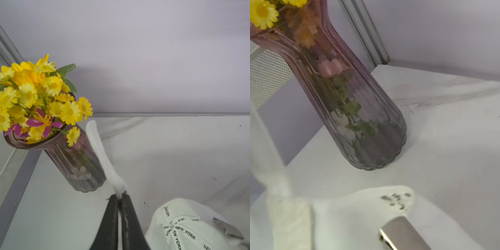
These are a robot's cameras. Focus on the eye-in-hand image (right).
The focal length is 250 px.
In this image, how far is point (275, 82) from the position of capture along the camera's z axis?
1.123 feet

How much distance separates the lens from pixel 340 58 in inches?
11.17

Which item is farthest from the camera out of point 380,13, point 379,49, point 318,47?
point 379,49

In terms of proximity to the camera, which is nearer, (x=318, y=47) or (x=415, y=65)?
(x=318, y=47)

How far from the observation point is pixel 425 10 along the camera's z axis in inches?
16.09

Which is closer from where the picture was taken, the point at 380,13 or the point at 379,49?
the point at 380,13

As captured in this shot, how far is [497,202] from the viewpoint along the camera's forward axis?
242 millimetres

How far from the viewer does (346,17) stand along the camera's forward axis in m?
0.53

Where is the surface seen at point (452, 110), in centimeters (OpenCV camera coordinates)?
(11.6, -1.9, 35.9)

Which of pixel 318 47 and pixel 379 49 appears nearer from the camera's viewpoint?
pixel 318 47

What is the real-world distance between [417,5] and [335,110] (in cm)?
22.7

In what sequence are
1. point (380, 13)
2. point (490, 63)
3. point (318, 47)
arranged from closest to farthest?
point (318, 47) < point (490, 63) < point (380, 13)

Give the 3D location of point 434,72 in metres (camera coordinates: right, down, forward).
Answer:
(0.107, -0.085, 0.441)

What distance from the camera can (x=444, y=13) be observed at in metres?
0.38

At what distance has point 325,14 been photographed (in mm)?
265

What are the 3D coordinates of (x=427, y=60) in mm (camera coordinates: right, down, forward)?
(105, -118, 493)

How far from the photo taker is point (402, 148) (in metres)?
0.36

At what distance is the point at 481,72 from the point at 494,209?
242mm

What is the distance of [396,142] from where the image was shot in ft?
1.13

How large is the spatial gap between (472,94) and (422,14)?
6.09 inches

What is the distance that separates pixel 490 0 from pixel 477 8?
0.02 meters

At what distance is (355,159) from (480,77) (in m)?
0.25

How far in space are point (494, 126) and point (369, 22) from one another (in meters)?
0.34
